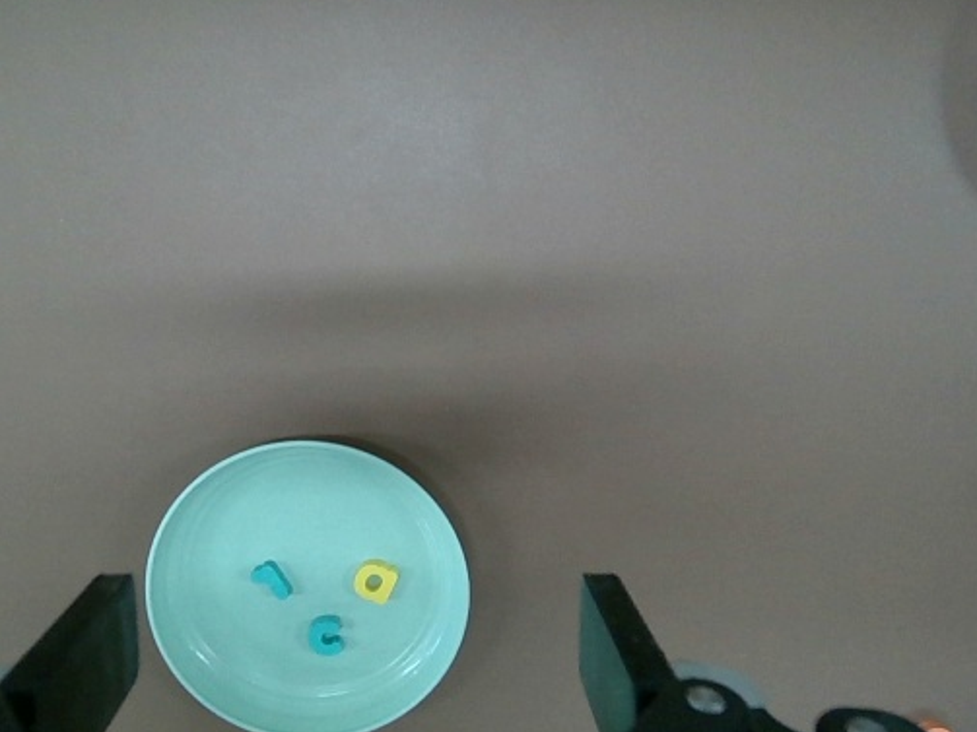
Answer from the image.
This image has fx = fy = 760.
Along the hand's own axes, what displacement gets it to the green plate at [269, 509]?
left by 8 centimetres, down by 9 centimetres, forward by 30 centimetres
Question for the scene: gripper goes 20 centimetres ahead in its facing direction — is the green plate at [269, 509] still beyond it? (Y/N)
Y
